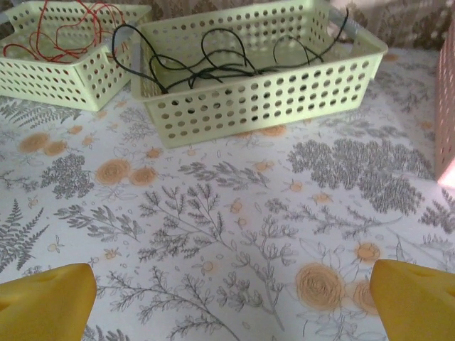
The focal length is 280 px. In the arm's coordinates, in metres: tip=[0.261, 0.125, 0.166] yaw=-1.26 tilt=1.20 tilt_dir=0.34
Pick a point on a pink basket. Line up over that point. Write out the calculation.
Pink basket: pixel (444, 167)
Spot straight below the gripper: below the picture
Error right in the picture ≈ 0.206 m
Error up in the picture ≈ 0.149 m
Picture right, in the arm's axes = (cos(yaw), sin(yaw)) = (cos(-1.26), sin(-1.26)) = (0.306, -0.952)
Picture up, in the arm's axes = (-sin(yaw), cos(yaw)) = (0.952, 0.306)
Move = error right * picture right + error up * picture up = 0.206 * (0.306, -0.952) + 0.149 * (0.952, 0.306) = (0.205, -0.151) m
Goal = tip + move = (0.261, 0.125) + (0.205, -0.151) = (0.466, -0.026) m
Distance to move = sqrt(0.205^2 + (-0.151)^2) = 0.255 m
Lined up already (within 0.02 m)? 0.255 >= 0.02, so no
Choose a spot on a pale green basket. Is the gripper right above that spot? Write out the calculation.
Pale green basket: pixel (214, 110)
Spot straight below the gripper: below the picture
Error right in the picture ≈ -0.023 m
Error up in the picture ≈ 0.232 m
Picture right, in the arm's axes = (cos(yaw), sin(yaw)) = (cos(-1.26), sin(-1.26)) = (0.306, -0.952)
Picture up, in the arm's axes = (-sin(yaw), cos(yaw)) = (0.952, 0.306)
Move = error right * picture right + error up * picture up = -0.023 * (0.306, -0.952) + 0.232 * (0.952, 0.306) = (0.214, 0.093) m
Goal = tip + move = (0.261, 0.125) + (0.214, 0.093) = (0.475, 0.218) m
Distance to move = sqrt(0.214^2 + 0.093^2) = 0.233 m
Lined up (within 0.02 m)? 0.233 >= 0.02, so no
